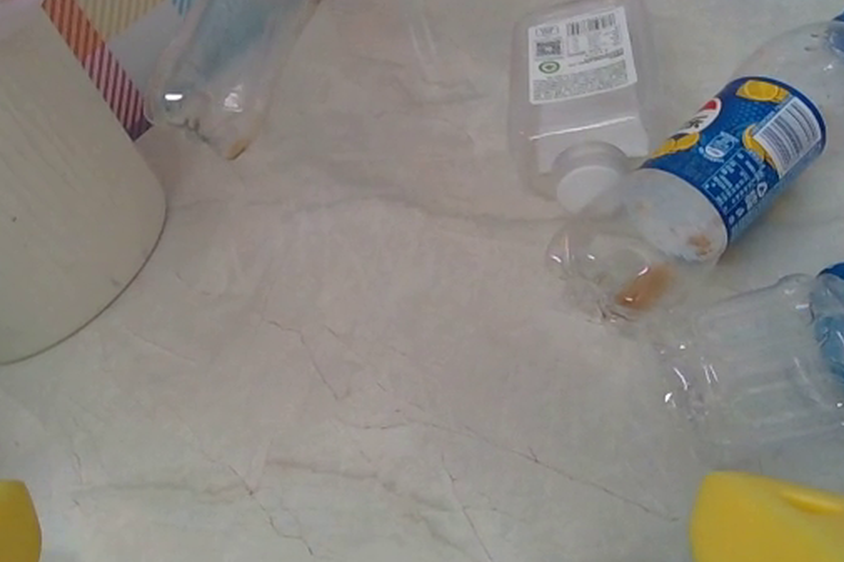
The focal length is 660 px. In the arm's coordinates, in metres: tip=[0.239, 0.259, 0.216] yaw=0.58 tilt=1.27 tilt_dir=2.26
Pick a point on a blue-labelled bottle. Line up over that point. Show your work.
Blue-labelled bottle: at (746, 379)
Going straight down, the gripper lands: below the image
Offset right in the image ≈ 0.099 m
Offset up in the image ≈ 0.102 m
Image right, in the arm's axes = (cos(yaw), sin(yaw)) = (cos(0.58), sin(0.58)) = (0.836, 0.548)
Image up, in the arm's axes = (-sin(yaw), cos(yaw)) = (-0.548, 0.836)
Move = offset right × image right + offset up × image up = 0.099 × (0.836, 0.548) + 0.102 × (-0.548, 0.836) = (0.027, 0.140) m
New position = tip + move = (0.239, 0.259) + (0.027, 0.140) = (0.266, 0.399) m
Length of the move = √(0.027² + 0.140²) = 0.143 m
Lined up to begin with (within 0.02 m)? 0.143 ≥ 0.02, so no
